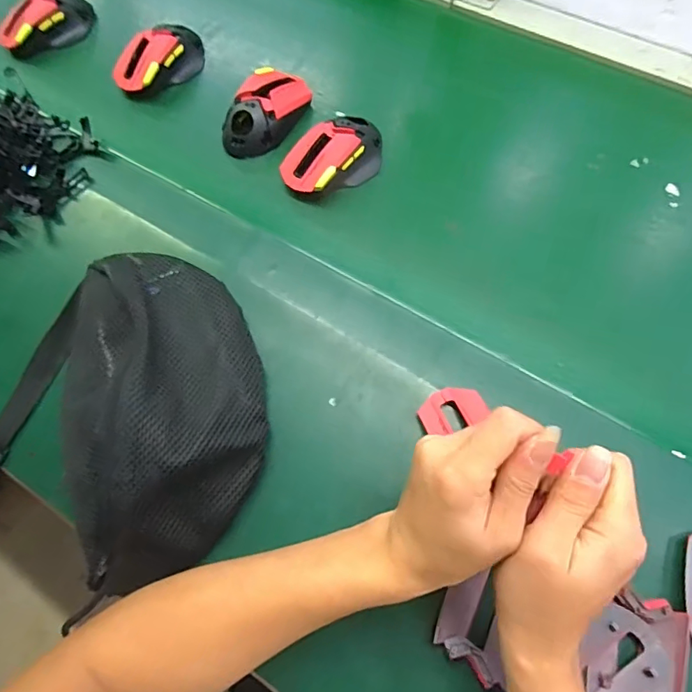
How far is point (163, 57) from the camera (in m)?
0.550
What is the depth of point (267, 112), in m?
0.511
